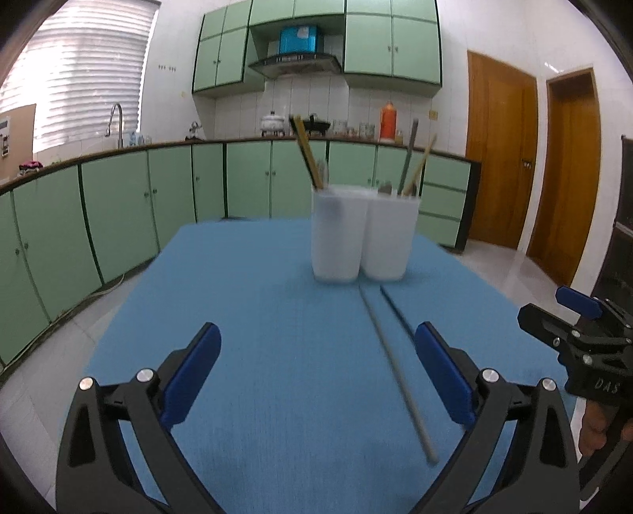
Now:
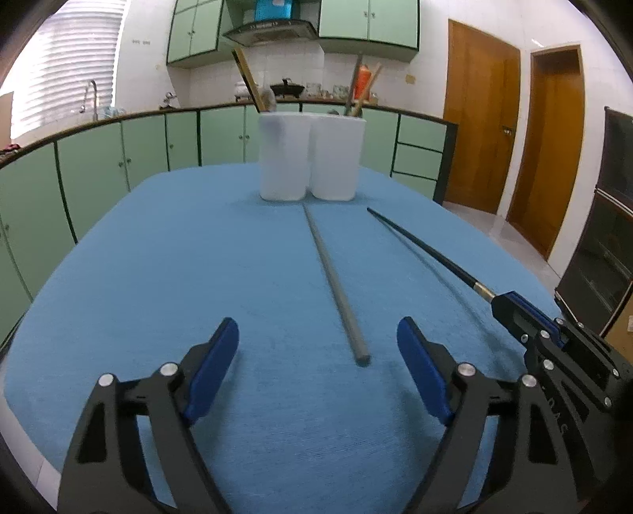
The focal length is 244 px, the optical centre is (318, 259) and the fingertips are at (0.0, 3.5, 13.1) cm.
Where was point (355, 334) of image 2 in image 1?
[426, 439]
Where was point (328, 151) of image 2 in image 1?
[383, 232]
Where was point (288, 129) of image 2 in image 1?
[346, 212]
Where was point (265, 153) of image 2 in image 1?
[322, 233]
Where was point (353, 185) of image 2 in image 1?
[404, 264]
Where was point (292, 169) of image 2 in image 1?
[348, 250]
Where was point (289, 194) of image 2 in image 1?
[344, 274]
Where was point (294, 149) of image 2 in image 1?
[351, 232]
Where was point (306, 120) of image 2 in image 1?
[363, 203]
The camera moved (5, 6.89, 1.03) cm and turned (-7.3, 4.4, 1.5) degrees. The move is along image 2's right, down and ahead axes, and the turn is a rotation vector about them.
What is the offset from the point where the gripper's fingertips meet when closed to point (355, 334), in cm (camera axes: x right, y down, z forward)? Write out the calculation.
In image 1: (426, 439)
Lens distortion: too large to triangulate
Depth by eye ≈ 13.9 cm
Right of the camera ≈ 2.2 cm
Down from the camera ≈ 4.5 cm
From the fingertips = (right, down, depth) - fingertips = (2.2, 4.5, 13.9) - (0.0, 3.5, 13.1) = (2.2, 1.0, 0.8) cm
Between the fingers? maybe
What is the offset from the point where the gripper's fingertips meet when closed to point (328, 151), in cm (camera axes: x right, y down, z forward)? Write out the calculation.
In image 1: (383, 232)
Lens distortion: too large to triangulate
Depth by eye ≈ 30.9 cm
Right of the camera ≈ 1.3 cm
Down from the camera ≈ -14.7 cm
From the fingertips = (right, down, depth) - fingertips = (1.3, -14.7, 30.9) - (0.0, 3.5, 13.1) = (1.3, -18.2, 17.8) cm
Between the fingers? no
